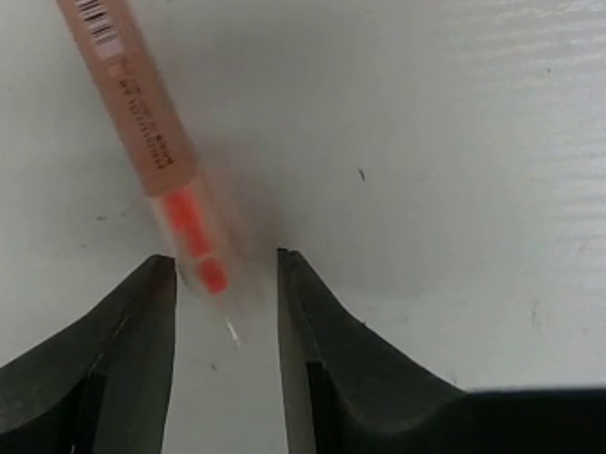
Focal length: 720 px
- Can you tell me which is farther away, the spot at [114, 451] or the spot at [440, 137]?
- the spot at [440, 137]
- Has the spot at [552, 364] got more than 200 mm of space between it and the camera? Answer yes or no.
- no
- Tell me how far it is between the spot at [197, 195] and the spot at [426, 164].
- 47 mm
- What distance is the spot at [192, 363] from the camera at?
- 172 mm
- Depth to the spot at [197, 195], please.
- 148 mm
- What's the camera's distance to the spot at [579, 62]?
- 130 mm
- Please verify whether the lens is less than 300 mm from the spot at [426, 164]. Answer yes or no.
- yes
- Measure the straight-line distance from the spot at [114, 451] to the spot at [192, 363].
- 89 mm
